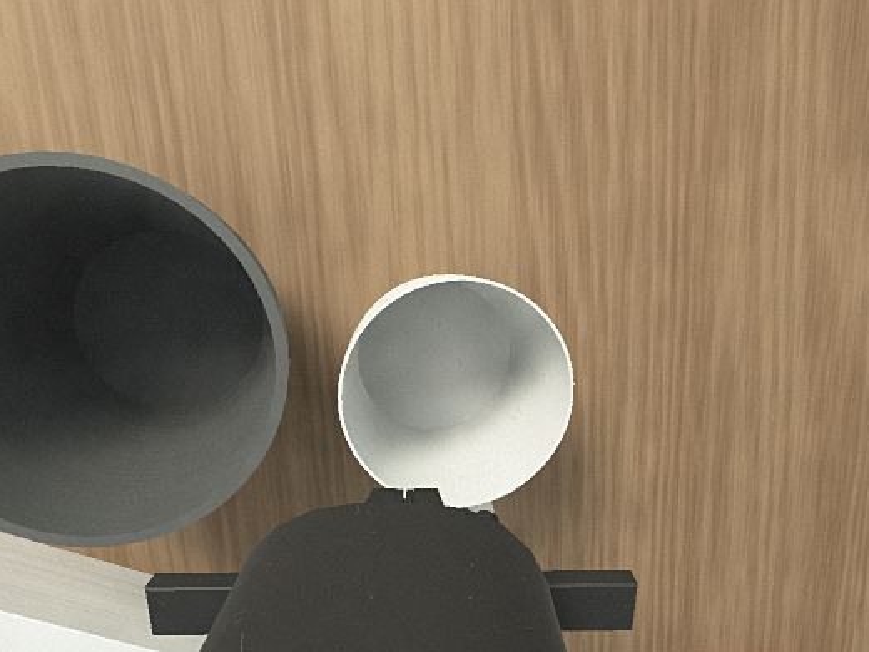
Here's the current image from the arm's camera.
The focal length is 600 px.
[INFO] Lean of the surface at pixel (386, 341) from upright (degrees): 90
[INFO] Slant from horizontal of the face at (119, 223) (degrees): 75
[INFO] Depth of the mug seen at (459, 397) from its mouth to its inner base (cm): 7.4
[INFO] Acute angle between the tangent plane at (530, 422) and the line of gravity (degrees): 4
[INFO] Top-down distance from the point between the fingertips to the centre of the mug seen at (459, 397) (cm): 3.1
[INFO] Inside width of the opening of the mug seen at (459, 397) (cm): 8.5
